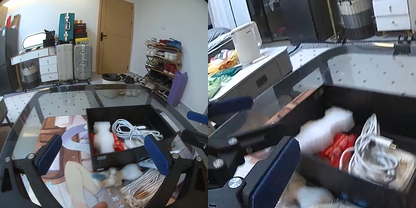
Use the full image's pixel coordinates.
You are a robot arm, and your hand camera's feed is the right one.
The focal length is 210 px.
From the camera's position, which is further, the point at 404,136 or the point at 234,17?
the point at 234,17

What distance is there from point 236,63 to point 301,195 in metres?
1.224

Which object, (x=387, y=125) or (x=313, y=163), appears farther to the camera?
(x=387, y=125)

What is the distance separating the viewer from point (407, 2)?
154.1 centimetres

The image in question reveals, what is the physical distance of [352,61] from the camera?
551 mm

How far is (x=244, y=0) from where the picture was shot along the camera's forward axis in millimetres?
2838

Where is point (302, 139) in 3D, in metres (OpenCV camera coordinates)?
(-0.012, 0.042, 0.252)

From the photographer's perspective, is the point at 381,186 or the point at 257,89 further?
the point at 257,89

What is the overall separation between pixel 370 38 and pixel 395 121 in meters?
1.979

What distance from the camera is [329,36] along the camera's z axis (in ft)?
8.017

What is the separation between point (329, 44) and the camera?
7.452 ft

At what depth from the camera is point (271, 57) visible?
46.02 inches

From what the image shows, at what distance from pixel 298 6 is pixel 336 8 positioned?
465 mm

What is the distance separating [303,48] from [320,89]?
220.9 cm

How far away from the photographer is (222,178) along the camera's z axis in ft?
0.374

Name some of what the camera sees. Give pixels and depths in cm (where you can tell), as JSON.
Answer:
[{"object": "white kettle", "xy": [247, 44], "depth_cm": 115.7}, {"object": "low side cabinet", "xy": [257, 71], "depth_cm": 108.3}, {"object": "red packet", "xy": [338, 148], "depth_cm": 24.9}, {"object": "coiled white cable", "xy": [375, 151]}, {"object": "black open box", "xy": [392, 107], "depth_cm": 23.4}]

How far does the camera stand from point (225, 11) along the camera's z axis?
3.182 m

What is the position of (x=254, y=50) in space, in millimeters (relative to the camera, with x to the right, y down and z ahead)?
(-363, -305, 1198)
